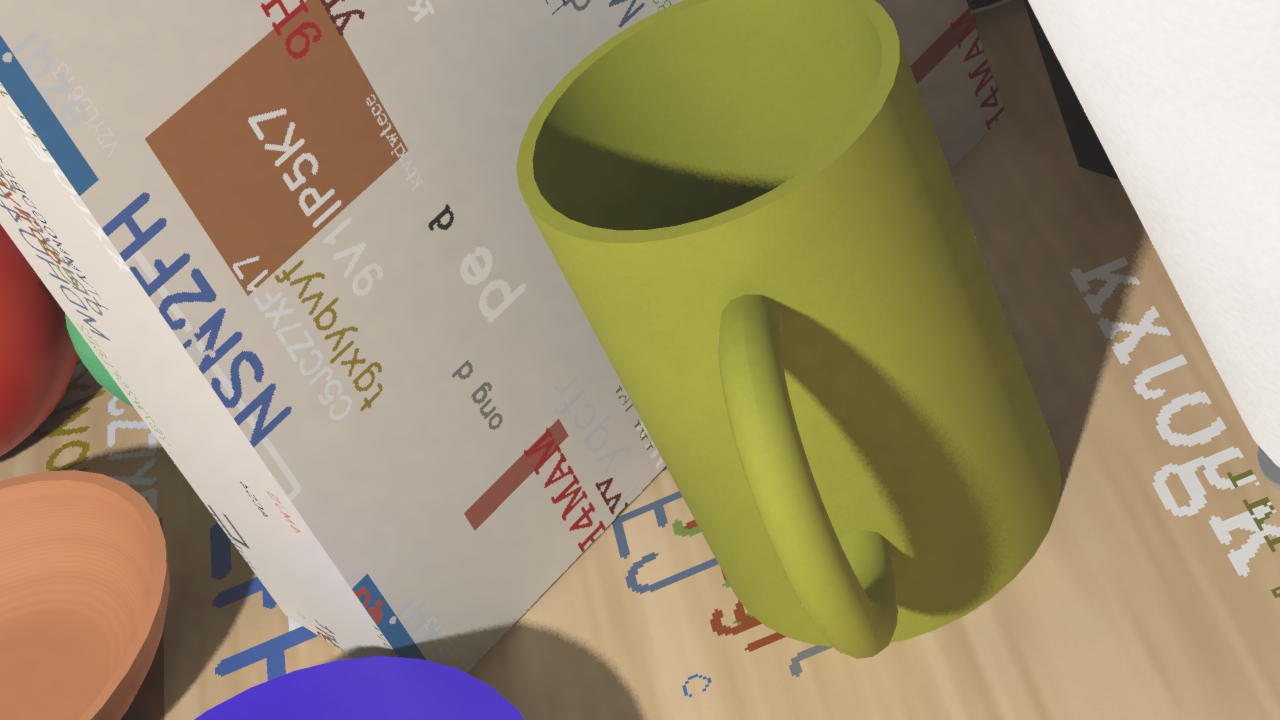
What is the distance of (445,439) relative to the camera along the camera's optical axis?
1.446ft

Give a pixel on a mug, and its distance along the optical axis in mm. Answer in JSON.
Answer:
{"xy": [807, 292], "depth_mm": 372}

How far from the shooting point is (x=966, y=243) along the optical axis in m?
0.40

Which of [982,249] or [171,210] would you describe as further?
[982,249]

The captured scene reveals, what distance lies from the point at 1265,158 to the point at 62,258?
0.26 metres

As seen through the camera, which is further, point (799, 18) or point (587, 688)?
point (587, 688)

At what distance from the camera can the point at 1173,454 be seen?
0.43m

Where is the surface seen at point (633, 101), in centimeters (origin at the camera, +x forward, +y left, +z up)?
(41.9, 0.1, 4.7)

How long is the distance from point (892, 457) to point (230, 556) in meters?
0.18

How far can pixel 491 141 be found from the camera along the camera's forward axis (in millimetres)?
428

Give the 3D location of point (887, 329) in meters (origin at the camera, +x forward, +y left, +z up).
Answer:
(0.383, -0.041, 0.005)

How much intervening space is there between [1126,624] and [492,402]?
12.7cm

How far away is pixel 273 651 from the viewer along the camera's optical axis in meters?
0.49

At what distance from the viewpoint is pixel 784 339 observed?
0.38 metres

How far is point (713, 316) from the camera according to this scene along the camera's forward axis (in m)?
0.37

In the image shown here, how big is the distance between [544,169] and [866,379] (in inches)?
2.64

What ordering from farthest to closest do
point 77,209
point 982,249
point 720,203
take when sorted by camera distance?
1. point 982,249
2. point 720,203
3. point 77,209

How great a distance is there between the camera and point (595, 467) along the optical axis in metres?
0.47
